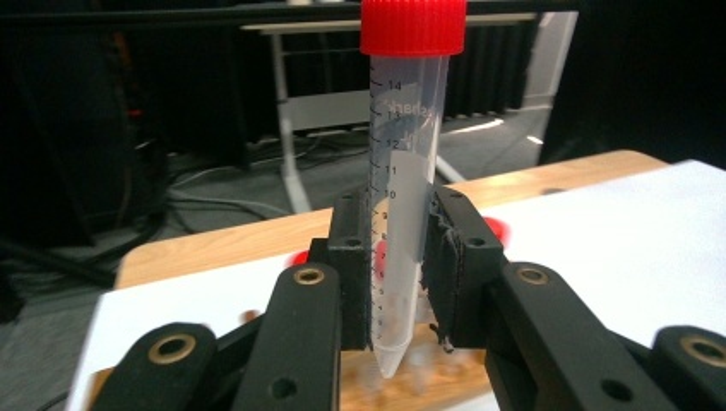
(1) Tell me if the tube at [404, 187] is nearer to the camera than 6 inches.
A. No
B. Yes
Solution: B
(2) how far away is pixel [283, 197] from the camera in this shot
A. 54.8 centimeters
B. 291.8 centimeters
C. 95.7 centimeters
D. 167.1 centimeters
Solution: D
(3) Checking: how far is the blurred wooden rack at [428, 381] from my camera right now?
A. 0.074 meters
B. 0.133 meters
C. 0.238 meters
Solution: C
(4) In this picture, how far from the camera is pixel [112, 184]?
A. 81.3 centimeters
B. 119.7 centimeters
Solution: B
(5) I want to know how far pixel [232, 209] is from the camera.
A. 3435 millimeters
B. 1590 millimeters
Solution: B
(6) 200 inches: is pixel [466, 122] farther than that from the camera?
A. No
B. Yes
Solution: A
